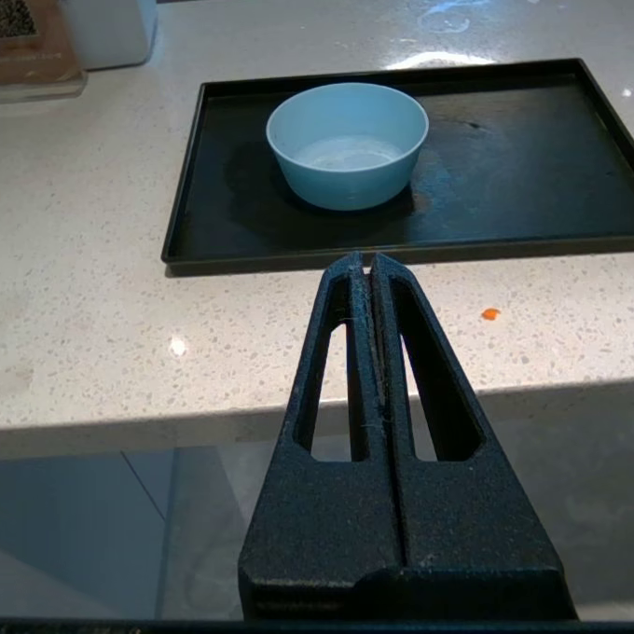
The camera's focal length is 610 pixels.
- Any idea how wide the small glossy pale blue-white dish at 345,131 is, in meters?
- Looks like 0.115 m.
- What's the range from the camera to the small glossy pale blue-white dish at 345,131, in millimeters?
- It's about 501 mm away.
